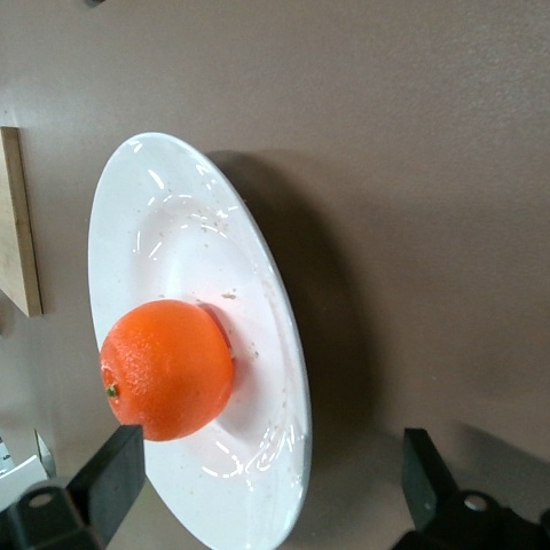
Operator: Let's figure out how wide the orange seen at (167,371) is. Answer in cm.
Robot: 6.4 centimetres
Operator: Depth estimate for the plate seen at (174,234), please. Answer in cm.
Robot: 25.6 centimetres
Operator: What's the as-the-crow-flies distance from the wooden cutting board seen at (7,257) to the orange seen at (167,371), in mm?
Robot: 533 millimetres
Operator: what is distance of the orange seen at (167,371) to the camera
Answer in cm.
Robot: 20.9 centimetres
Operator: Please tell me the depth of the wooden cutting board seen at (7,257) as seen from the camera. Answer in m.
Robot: 0.607 metres
